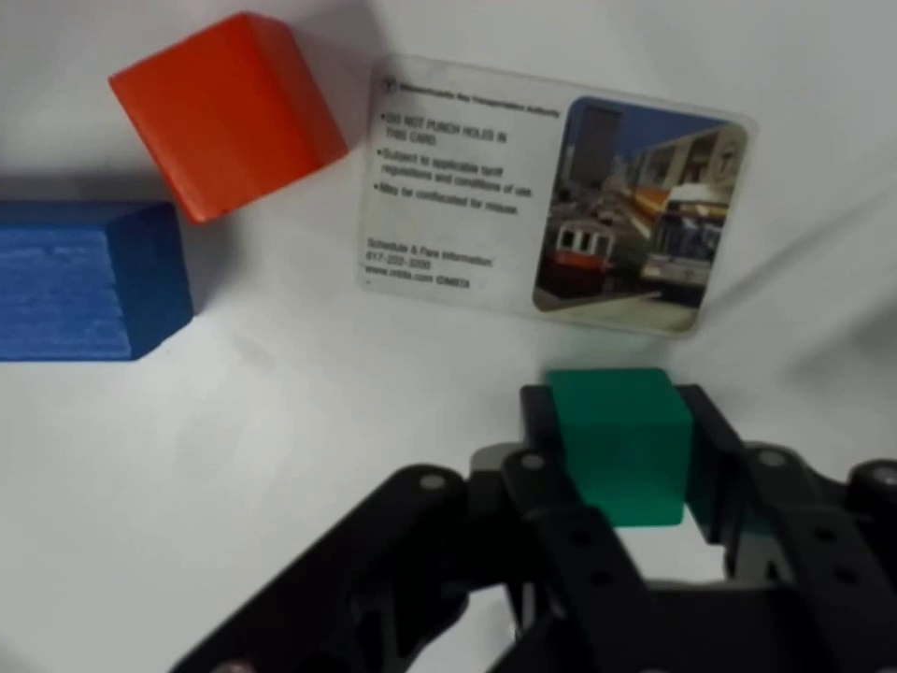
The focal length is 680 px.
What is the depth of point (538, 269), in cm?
16.3
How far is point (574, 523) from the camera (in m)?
0.100
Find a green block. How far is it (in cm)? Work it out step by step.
Position in the image: (624, 417)
Opposite edges: (619, 370), (621, 525)
Apparent size = √((621 − 619)² + (525 − 370)²) = 155 px
True size ≈ 3.7 cm
Depth = focal length × true size ÷ apparent size = 680 × 3.7 ÷ 155 = 16.2 cm
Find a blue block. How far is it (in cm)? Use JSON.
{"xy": [26, 279], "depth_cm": 13.4}
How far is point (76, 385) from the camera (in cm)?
17.7
